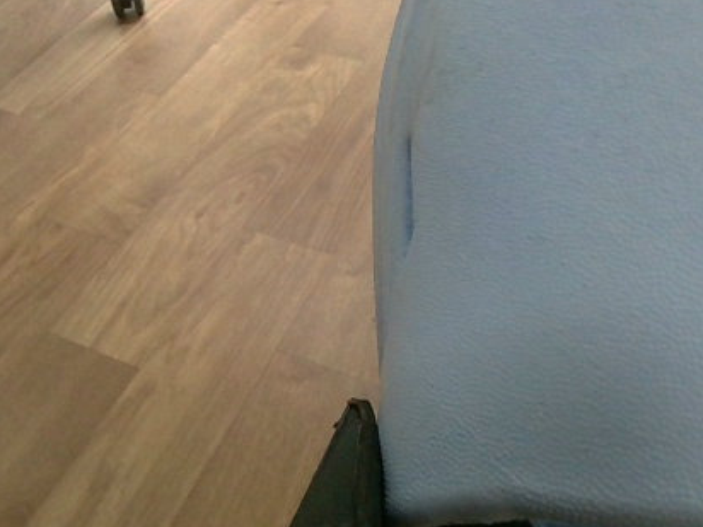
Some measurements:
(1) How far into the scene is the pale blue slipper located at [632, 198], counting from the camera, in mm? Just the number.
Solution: 73
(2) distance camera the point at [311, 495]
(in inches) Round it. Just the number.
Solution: 3
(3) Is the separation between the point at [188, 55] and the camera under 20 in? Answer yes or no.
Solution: no
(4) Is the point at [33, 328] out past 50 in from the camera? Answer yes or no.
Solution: no
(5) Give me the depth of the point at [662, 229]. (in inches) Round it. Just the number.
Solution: 3
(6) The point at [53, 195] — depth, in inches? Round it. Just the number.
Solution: 30
